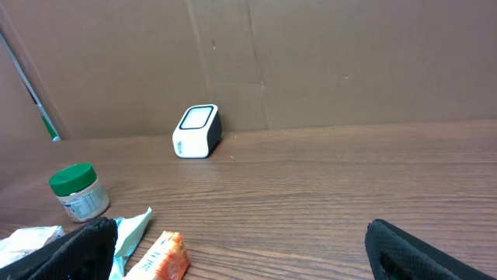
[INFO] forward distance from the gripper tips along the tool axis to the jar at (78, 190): 26 centimetres.
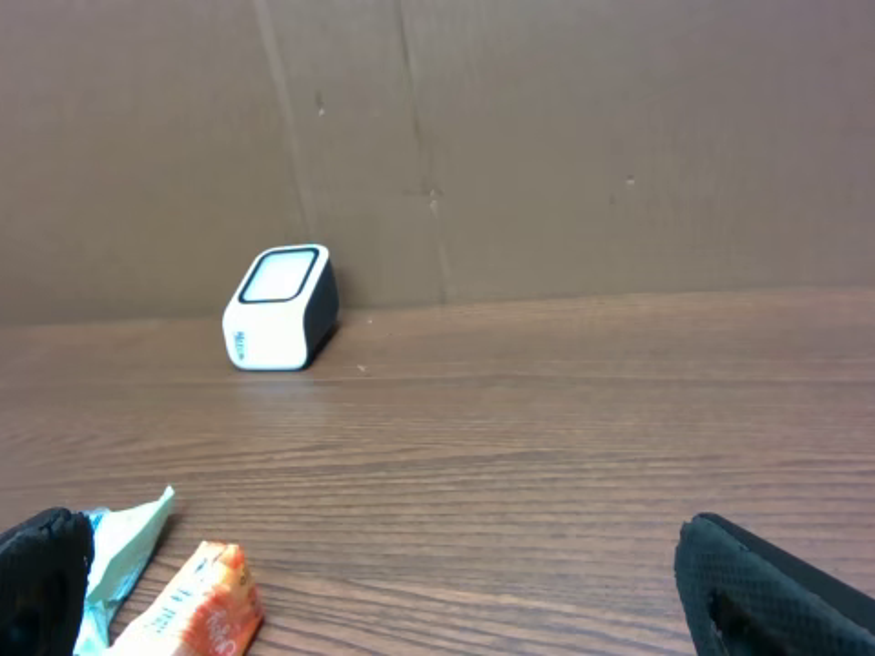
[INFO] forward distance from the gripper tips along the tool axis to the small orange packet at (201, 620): 11 centimetres.
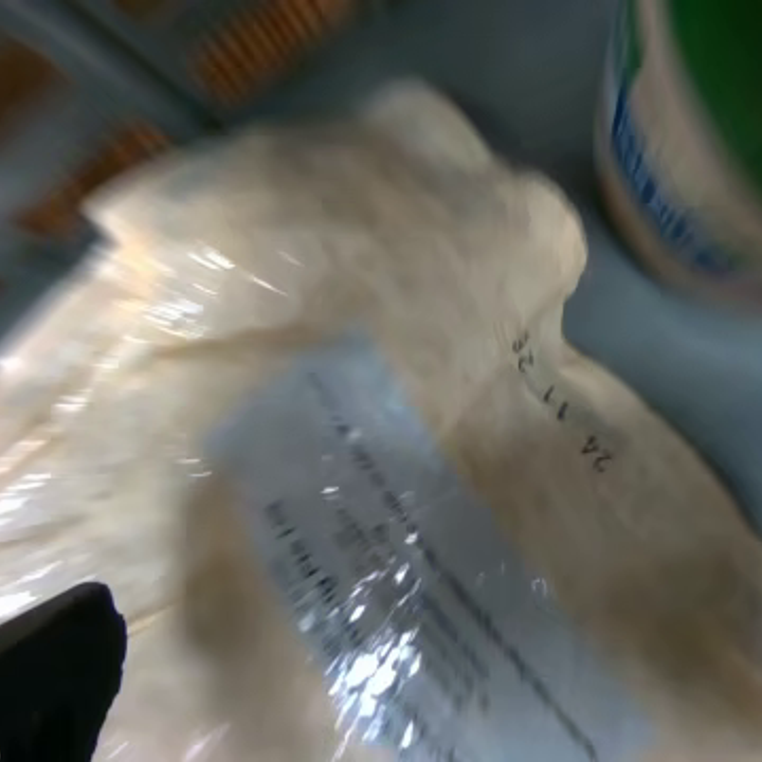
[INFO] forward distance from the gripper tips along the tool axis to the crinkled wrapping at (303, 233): 5 centimetres.
